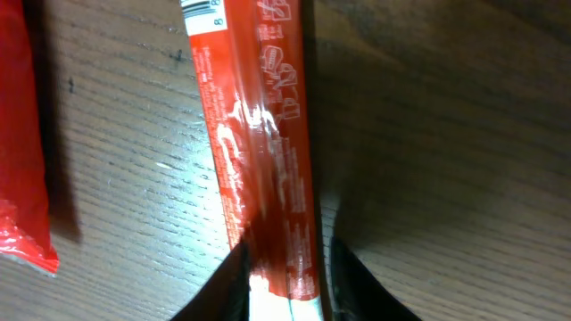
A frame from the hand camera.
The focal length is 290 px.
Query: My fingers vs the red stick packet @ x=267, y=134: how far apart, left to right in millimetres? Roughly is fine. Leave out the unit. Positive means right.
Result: -4
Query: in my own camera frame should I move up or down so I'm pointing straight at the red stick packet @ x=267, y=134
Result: up
